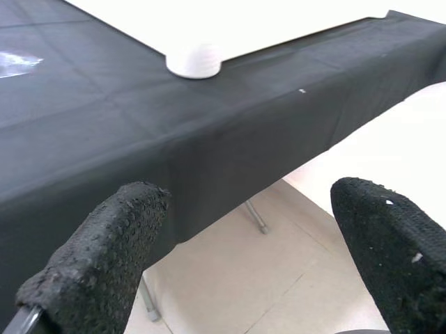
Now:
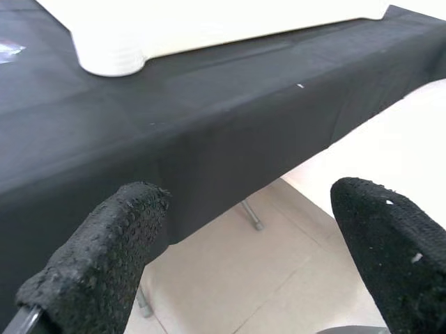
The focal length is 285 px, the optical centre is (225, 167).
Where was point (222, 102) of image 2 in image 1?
[228, 107]
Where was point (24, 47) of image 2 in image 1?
[41, 59]
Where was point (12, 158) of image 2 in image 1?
[36, 162]
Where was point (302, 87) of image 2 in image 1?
[304, 92]
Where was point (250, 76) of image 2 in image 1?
[254, 83]
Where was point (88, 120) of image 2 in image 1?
[103, 125]
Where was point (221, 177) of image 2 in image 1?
[227, 178]
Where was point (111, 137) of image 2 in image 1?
[125, 141]
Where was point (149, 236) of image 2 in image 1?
on the gripper
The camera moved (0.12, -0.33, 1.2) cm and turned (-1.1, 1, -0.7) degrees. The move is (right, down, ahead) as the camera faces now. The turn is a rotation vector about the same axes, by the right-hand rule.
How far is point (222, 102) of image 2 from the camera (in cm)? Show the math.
In image 1: (228, 107)
Lens distortion: small
With the camera's turn undone = (228, 107) rotated by (1.1, -1, 0.7) degrees = (224, 101)
Disparity in x = 224 - 222 = 2 px, too small to triangulate
Estimated depth ≈ 23.6 cm
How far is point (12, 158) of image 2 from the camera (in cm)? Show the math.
In image 1: (36, 162)
Lens distortion: small
With the camera's turn undone = (36, 162) rotated by (1.1, -1, 0.7) degrees = (29, 154)
Disparity in x = 29 - 12 = 17 px
Pixels from centre = 29 - 225 = -196 px
Depth = (focal length * move right - pixels from centre * move ahead) / disparity = (285 * 0.12 - (-196) * 1.2) / 17 = (34.2 - (-235.2)) / 17 = 269.4 / 17 = 15.8 cm
